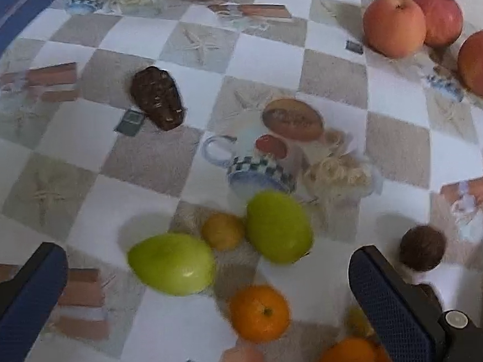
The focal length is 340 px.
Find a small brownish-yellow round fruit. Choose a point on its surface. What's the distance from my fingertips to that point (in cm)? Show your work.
Where the fingertips would meet: at (204, 234), depth ~ 13.1 cm
Small brownish-yellow round fruit: at (222, 229), depth ~ 21.3 cm
Ahead = object depth - fingertip depth = 21.3 - 13.1 = 8.2 cm
Right of the fingertips ~ 1.1 cm
Down from the fingertips ~ 1.9 cm
Total distance = sqrt(ahead**2 + right**2 + down**2) = sqrt(8.2**2 + 1.1**2 + 1.9**2) = 8.5 cm
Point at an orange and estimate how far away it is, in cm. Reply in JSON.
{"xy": [259, 309], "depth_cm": 17.8}
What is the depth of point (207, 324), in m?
0.198
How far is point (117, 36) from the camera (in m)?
0.338
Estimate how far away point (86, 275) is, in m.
0.214
